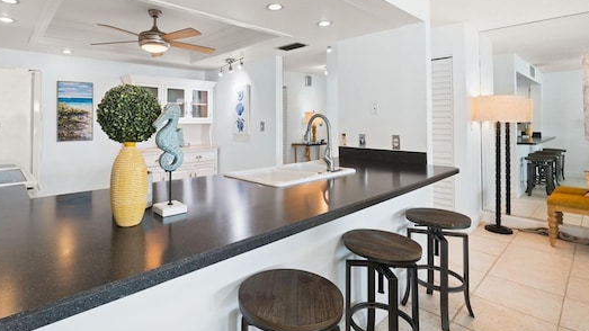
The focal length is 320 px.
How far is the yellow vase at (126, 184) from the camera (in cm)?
107.4
